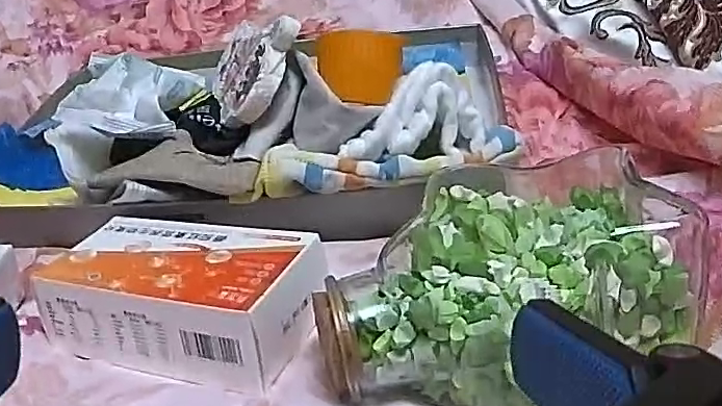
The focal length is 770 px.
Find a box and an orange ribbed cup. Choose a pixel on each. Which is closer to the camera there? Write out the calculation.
Box: pixel (179, 299), depth ≈ 33.4 cm
Orange ribbed cup: pixel (358, 59), depth ≈ 41.5 cm
Comparison: 33.4 < 41.5
Closer to the camera: box
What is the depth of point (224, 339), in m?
0.328
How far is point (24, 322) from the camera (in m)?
0.396
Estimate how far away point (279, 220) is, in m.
0.413
